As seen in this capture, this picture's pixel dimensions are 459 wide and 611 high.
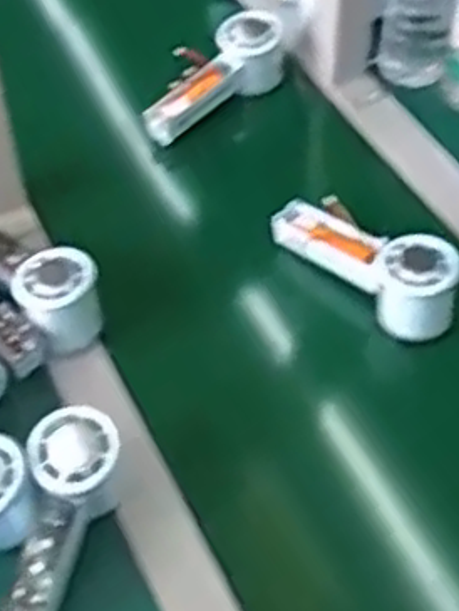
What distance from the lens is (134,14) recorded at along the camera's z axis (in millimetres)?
1913

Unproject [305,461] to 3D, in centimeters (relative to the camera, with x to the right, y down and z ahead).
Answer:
(8.3, 17.1, 114.4)

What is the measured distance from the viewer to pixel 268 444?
3.791 ft

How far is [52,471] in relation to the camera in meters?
0.626

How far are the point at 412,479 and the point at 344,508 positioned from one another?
0.263ft

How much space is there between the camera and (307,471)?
113.9cm

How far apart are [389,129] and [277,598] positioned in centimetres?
50.2

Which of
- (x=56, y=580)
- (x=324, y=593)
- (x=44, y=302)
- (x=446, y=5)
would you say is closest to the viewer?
(x=56, y=580)

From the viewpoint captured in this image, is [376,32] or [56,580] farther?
[376,32]

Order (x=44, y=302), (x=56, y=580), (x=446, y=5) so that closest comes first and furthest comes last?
1. (x=56, y=580)
2. (x=44, y=302)
3. (x=446, y=5)

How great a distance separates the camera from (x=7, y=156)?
801 mm

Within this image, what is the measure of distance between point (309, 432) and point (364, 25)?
1.516ft

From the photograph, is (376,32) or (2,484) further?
(376,32)

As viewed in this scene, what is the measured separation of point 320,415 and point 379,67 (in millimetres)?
414

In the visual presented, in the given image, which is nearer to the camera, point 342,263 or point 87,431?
point 87,431

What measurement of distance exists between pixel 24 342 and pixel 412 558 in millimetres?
551

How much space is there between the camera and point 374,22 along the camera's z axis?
0.932 metres

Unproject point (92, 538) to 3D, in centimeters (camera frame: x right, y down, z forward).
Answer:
(-9.0, 15.2, 67.4)

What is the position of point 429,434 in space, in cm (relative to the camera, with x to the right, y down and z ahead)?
(21.7, 13.9, 113.2)

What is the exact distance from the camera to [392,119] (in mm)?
910

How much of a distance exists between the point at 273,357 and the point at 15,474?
1.933 ft

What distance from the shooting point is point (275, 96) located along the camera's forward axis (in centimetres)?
93.7

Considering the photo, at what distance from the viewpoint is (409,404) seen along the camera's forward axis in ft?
3.766
